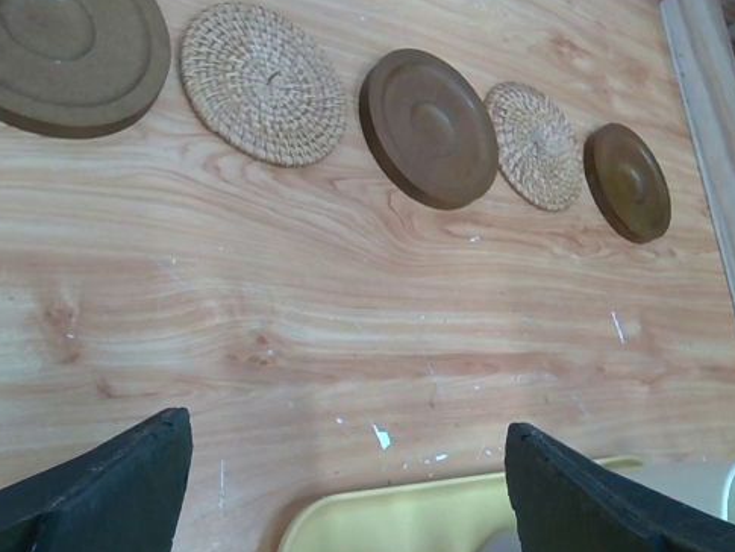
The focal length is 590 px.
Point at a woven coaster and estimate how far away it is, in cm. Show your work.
Location: (264, 88)
Endpoints: (186, 33), (339, 136)
Size in the image = sqrt((339 - 186)^2 + (136 - 33)^2) = 184 px
True size ≈ 9.7 cm
Depth = focal length * true size / size in the image = 590 * 9.7 / 184 = 31.1 cm
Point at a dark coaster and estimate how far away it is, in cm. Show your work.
Location: (428, 131)
Endpoints: (381, 59), (474, 199)
Size in the image = sqrt((474 - 381)^2 + (199 - 59)^2) = 168 px
True size ≈ 10.7 cm
Depth = focal length * true size / size in the image = 590 * 10.7 / 168 = 37.6 cm
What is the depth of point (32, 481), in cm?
9.7
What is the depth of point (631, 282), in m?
0.494
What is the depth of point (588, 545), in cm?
9.6
